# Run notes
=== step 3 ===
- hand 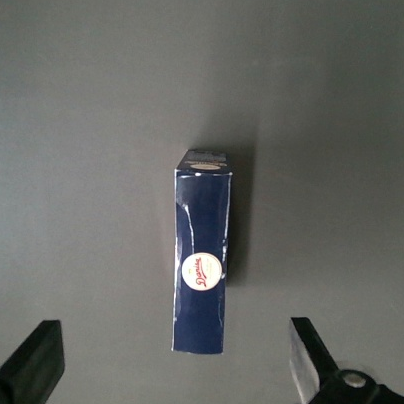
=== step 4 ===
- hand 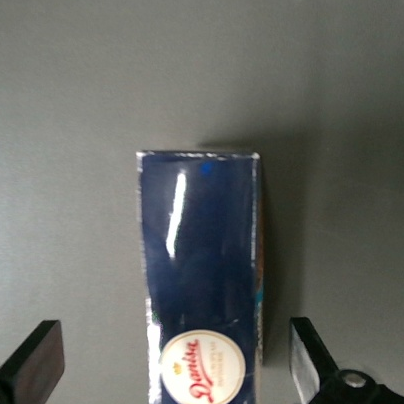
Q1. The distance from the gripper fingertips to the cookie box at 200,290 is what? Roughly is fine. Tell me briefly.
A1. Estimated at 17 mm.

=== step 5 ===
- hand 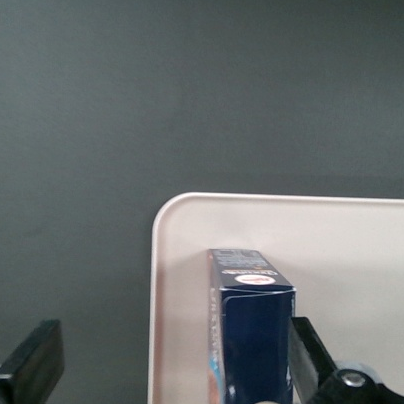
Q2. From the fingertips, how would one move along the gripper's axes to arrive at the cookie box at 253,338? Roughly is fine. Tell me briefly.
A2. Estimate: 37 mm to the right, 20 mm down and 18 mm forward.

